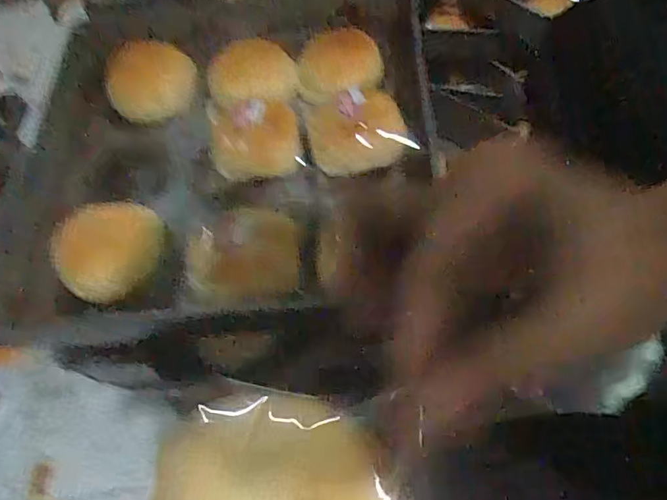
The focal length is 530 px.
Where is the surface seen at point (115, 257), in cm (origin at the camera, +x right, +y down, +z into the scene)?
(-20.1, 0.7, 48.7)

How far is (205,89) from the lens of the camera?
1.789 feet

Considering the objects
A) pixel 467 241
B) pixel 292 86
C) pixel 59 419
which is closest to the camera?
pixel 467 241

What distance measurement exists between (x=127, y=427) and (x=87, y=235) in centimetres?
43.6

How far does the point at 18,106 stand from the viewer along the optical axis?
1093 millimetres

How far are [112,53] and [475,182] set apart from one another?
1.893 ft

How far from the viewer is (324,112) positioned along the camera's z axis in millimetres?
528

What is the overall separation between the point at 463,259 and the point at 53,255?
17.21 inches

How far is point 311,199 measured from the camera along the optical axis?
513 millimetres

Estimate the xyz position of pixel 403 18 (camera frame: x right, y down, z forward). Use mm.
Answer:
(88, -290, 656)

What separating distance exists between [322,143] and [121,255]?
0.215 metres

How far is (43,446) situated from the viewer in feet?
2.642

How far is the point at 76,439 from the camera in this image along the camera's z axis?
805mm

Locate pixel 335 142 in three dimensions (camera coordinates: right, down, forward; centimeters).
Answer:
(0.2, -10.4, 51.0)

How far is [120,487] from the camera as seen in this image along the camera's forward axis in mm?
782

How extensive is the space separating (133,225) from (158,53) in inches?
8.80

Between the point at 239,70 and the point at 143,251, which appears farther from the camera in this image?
the point at 239,70

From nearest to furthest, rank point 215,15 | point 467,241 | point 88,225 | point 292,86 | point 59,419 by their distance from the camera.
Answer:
point 467,241 < point 88,225 < point 292,86 < point 215,15 < point 59,419

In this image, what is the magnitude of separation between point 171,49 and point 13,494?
2.229ft

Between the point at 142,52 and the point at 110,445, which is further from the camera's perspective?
the point at 110,445

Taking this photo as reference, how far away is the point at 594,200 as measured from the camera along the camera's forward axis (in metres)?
0.167

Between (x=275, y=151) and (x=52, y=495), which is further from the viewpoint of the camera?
(x=52, y=495)

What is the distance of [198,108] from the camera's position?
1.817 feet
